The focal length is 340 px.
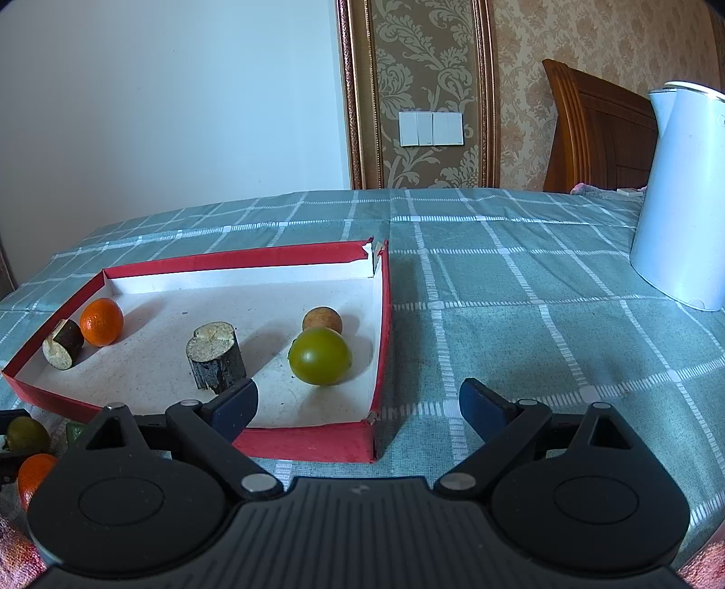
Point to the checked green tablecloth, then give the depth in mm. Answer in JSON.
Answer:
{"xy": [521, 290], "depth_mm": 274}

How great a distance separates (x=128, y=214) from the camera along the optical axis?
0.775 metres

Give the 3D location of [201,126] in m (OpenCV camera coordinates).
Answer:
(-0.402, -0.449, 0.715)

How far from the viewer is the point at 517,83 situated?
0.766 m

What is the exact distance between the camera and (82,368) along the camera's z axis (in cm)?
21.3

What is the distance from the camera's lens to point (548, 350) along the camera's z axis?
0.207 meters

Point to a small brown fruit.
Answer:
(322, 320)

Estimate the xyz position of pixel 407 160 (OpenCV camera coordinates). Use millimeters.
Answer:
(120, -351, 786)

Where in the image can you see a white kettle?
[684,200]

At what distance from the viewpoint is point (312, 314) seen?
22.1 centimetres

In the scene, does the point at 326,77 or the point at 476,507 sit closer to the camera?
the point at 476,507

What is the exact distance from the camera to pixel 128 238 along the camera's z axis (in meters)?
0.519

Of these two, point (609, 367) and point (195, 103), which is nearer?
point (609, 367)

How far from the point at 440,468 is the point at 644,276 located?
1.060ft

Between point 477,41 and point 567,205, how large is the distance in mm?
539

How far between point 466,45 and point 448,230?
64.8cm

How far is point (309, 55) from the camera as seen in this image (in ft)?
2.233

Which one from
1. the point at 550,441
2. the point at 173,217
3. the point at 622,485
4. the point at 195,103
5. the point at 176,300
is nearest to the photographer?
the point at 622,485

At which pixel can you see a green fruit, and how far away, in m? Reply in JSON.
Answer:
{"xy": [320, 356], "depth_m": 0.182}

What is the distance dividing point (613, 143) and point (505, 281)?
1009 millimetres

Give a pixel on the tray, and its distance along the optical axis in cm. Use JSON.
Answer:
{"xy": [383, 317], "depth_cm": 20.3}

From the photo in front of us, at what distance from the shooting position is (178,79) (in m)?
0.633
